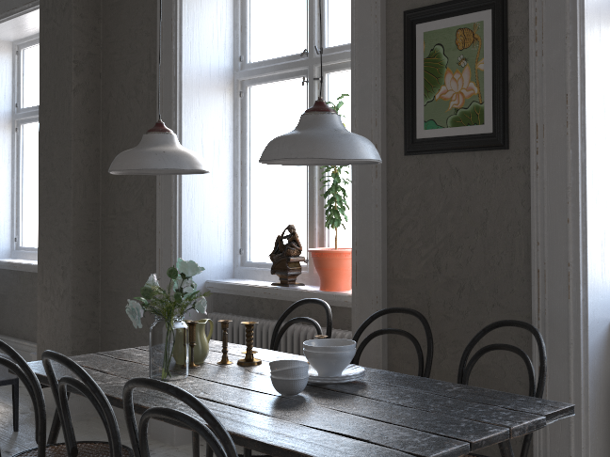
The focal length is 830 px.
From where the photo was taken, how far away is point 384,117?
11.8ft

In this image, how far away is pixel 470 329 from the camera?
3289mm

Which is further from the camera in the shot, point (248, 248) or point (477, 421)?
point (248, 248)

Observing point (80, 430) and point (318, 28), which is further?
point (80, 430)

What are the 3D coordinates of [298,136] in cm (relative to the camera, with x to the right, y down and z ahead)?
(-2, -27, 242)

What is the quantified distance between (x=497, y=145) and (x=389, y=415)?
49.3 inches

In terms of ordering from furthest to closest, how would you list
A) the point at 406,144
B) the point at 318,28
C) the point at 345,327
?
the point at 318,28, the point at 345,327, the point at 406,144

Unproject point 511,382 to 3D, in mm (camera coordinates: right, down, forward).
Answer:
(783, 583, 3151)

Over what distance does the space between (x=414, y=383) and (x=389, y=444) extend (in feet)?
2.40

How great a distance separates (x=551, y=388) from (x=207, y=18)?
9.74 ft

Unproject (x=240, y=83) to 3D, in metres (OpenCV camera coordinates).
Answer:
(-0.38, -0.87, 4.97)

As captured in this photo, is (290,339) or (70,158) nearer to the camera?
(290,339)

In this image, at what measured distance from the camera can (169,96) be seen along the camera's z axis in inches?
188

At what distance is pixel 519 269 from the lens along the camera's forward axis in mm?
3114

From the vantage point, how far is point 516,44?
310 cm

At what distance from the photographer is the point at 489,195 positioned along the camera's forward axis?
3.21 metres

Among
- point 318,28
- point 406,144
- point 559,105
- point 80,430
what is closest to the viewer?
point 559,105

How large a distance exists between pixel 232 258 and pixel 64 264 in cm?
114

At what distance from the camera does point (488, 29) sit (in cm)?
318

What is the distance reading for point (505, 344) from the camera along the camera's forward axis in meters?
2.91

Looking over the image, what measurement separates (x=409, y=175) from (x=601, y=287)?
3.07 feet

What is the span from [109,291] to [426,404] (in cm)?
327

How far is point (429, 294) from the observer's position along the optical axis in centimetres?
344
